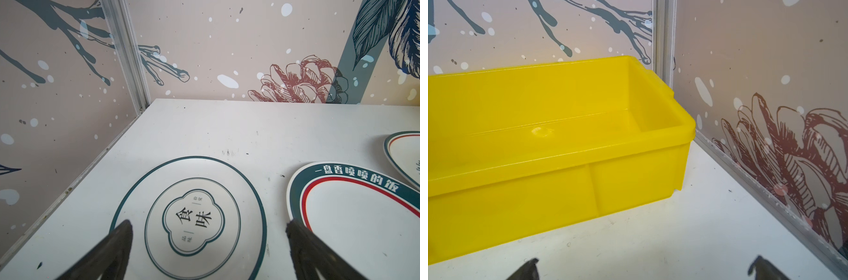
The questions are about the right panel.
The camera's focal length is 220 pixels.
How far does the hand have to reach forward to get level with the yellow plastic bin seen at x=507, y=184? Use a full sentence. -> To be level with the yellow plastic bin seen at x=507, y=184, the gripper must still advance 9 cm.
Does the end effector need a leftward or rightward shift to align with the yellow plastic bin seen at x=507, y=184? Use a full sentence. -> Horizontally, the yellow plastic bin seen at x=507, y=184 is offset from the gripper to the left.
